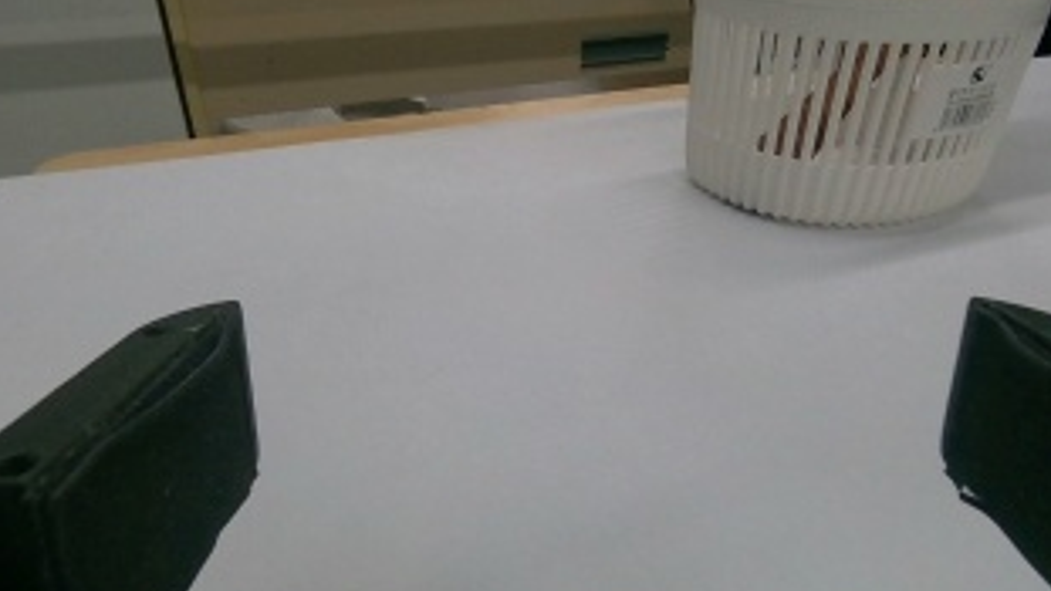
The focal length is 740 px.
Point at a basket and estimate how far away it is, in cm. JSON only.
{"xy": [853, 79], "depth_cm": 29.2}
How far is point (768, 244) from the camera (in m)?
0.317
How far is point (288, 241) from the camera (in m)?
0.318
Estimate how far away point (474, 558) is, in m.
0.176
